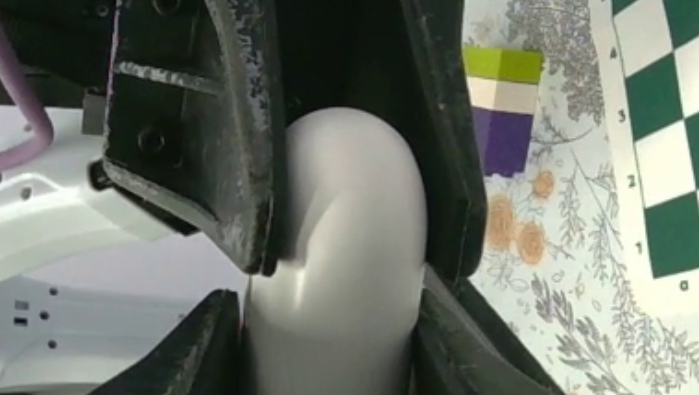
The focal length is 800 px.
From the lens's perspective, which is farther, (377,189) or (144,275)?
(144,275)

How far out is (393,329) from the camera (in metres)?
0.12

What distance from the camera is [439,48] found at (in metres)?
0.14

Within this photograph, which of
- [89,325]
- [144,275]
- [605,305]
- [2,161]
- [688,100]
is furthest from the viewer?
[144,275]

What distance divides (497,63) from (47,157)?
0.29 m

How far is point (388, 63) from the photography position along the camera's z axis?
151 mm

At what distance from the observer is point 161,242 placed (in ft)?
2.86

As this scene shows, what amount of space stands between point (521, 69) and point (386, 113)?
1.263 ft

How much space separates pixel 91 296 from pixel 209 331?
1.399 feet

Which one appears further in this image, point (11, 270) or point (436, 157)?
point (11, 270)

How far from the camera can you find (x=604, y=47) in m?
0.46

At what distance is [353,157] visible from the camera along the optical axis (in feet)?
0.38

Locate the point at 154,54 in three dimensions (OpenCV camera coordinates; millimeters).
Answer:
(-42, -31, 170)

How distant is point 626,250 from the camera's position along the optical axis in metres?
0.44

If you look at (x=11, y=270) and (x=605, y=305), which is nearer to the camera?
(x=11, y=270)

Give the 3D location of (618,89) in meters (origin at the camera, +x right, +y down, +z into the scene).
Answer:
(0.150, -0.060, 0.451)

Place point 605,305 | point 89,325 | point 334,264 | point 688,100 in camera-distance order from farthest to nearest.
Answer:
point 89,325 > point 605,305 > point 688,100 > point 334,264

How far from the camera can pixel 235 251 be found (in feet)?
0.40

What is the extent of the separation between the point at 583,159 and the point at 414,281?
38.3 centimetres

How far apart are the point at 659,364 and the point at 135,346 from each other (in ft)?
1.02

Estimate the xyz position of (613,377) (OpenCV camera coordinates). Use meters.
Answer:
(0.146, 0.100, 0.447)

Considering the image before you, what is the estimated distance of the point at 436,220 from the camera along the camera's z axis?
0.410 ft

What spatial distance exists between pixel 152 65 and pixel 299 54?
3.3 cm
